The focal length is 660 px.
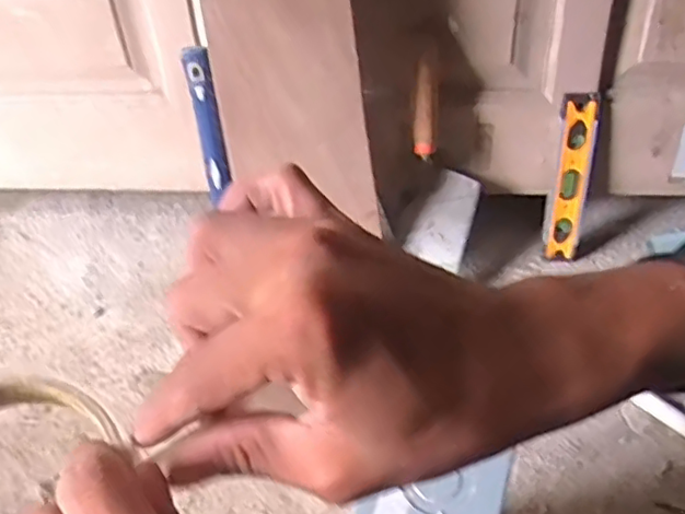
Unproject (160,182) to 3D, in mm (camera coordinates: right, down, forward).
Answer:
(-248, -102, 897)

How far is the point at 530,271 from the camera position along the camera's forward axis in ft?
2.795

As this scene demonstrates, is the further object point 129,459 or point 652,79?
point 652,79

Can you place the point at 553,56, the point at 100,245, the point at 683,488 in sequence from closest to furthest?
the point at 683,488
the point at 553,56
the point at 100,245

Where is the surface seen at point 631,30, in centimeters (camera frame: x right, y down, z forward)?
(31.9, -25.0, 72.7)

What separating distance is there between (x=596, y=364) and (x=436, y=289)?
0.181 ft

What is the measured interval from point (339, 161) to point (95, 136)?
353mm

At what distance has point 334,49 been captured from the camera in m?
0.664

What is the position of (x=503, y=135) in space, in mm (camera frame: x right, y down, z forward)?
(194, -146, 791)

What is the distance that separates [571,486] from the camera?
671 millimetres

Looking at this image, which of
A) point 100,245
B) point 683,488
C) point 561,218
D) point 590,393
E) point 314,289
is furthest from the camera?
point 100,245

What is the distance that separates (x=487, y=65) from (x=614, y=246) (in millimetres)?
295

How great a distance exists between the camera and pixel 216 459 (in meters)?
0.204

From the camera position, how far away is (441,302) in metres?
0.191

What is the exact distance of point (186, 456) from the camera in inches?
8.02

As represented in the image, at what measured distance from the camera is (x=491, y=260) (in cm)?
86.1

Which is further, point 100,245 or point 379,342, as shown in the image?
point 100,245

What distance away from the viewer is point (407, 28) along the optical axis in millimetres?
736

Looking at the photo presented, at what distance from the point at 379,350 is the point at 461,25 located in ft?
2.074

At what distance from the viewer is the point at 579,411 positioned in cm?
19.5

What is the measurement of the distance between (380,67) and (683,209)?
444mm

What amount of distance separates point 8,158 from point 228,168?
36.7 cm

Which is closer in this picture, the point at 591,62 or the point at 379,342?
the point at 379,342
